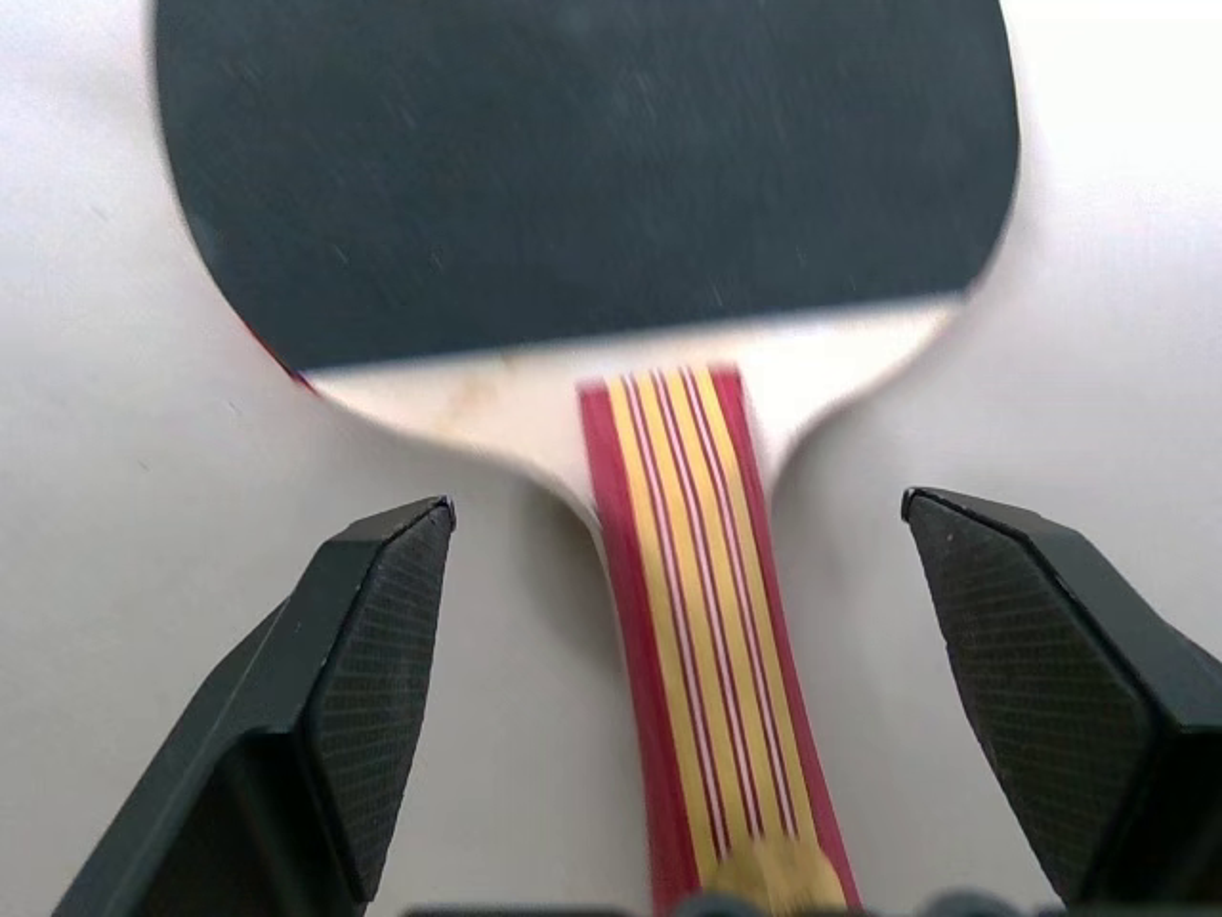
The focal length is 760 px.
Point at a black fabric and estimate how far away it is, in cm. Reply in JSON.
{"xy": [413, 176], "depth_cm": 12.4}
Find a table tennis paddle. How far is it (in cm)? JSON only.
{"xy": [587, 243], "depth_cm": 12.8}
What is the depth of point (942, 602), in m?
0.098
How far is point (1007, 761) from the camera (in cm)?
8.0
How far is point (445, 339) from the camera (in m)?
0.125
